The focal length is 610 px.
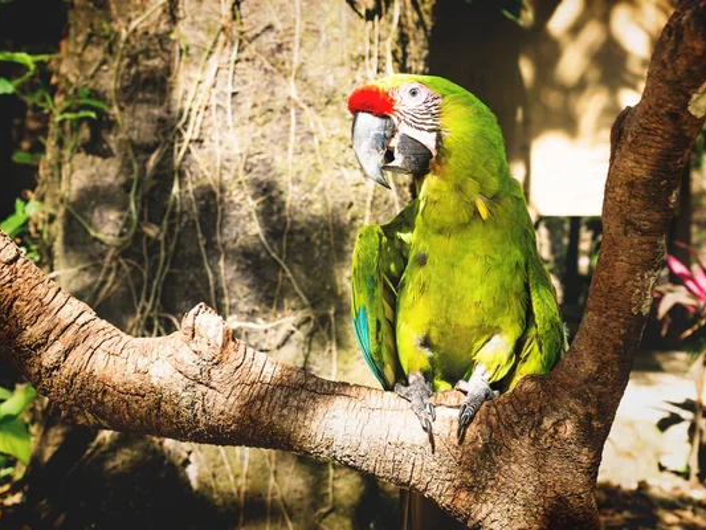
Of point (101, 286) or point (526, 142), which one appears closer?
point (101, 286)

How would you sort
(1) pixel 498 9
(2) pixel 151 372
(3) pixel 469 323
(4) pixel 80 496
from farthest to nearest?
1. (1) pixel 498 9
2. (4) pixel 80 496
3. (3) pixel 469 323
4. (2) pixel 151 372

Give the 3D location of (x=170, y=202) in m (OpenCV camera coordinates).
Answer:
(-0.70, -0.24, 2.33)

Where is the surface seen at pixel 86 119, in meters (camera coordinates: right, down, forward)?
(-1.03, -0.56, 2.38)

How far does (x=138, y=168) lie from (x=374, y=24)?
1073 mm

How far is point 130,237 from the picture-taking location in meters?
2.33

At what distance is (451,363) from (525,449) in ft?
1.95

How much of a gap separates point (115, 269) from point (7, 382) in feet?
3.46

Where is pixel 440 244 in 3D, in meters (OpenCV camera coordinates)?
(0.25, -0.06, 1.75)

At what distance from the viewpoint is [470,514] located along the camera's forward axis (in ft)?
4.34

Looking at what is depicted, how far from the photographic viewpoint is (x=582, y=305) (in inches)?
219

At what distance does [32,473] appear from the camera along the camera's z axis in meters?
2.37

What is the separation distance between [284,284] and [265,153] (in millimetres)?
502

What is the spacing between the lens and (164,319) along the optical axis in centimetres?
233

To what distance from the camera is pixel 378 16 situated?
242 centimetres

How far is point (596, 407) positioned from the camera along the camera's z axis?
1.17 m

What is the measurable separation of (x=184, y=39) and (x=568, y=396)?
73.6 inches

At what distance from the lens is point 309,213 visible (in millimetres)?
2357

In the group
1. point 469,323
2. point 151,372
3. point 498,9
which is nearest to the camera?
point 151,372

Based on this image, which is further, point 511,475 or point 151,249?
point 151,249

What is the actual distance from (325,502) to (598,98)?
2.30 meters

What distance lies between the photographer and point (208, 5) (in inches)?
89.5
